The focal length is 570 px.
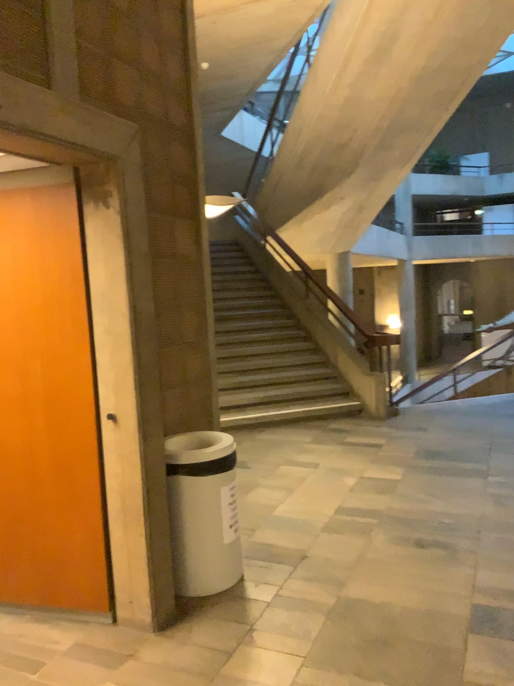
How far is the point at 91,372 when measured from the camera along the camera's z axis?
101 inches

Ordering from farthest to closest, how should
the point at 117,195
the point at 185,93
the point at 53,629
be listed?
the point at 185,93, the point at 53,629, the point at 117,195

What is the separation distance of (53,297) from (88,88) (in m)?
1.02

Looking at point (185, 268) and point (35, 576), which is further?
point (185, 268)

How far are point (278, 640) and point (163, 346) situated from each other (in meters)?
1.79

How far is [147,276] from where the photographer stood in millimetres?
2578

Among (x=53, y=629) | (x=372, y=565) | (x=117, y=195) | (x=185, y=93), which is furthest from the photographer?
(x=185, y=93)

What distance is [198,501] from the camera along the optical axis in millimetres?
2863

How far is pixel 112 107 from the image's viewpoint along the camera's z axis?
2902 millimetres

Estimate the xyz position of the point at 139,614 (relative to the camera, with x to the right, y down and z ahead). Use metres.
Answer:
(-0.54, 1.27, 2.63)

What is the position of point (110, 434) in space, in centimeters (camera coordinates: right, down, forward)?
(-66, 44, 258)

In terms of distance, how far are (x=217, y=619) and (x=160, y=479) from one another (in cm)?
70

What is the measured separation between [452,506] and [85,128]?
3.12 meters

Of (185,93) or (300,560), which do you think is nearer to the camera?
(300,560)

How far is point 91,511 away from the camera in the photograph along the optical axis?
264cm

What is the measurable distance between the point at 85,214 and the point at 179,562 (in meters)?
1.73

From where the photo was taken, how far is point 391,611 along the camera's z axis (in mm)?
2617

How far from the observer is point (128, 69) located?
3.04 meters

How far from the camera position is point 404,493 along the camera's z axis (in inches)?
158

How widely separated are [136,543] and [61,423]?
2.12 ft

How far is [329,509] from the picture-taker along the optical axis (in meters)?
3.81

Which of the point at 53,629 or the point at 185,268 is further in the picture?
the point at 185,268

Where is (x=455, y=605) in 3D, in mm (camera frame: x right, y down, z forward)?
(916, 1241, 2635)
